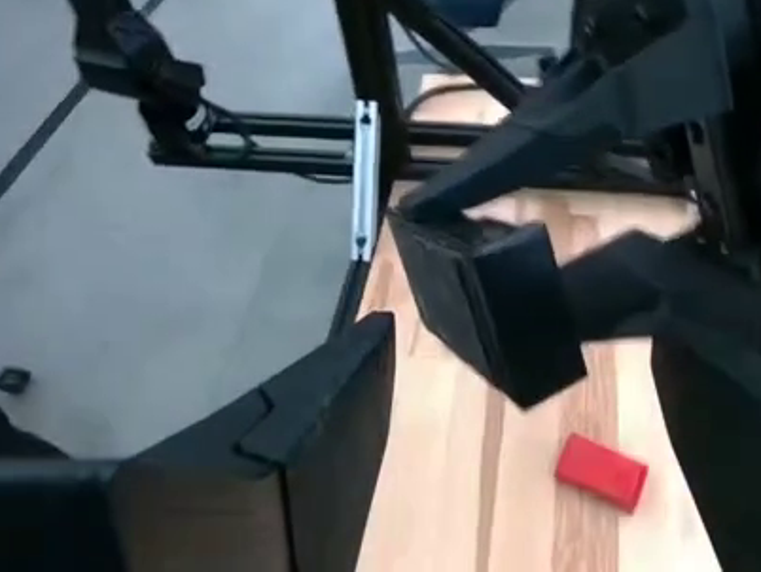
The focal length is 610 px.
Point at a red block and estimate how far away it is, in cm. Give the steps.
Location: (595, 468)
Edges: (560, 453), (641, 490)
Size in the image = √((641 - 560)² + (490 - 453)²) = 89 px
Physical size ≈ 6.3 cm
Depth = focal length · physical size / size in the image = 610 · 6.3 / 89 = 43.2 cm
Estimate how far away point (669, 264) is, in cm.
16.1
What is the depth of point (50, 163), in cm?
207.8
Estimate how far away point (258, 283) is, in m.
1.705
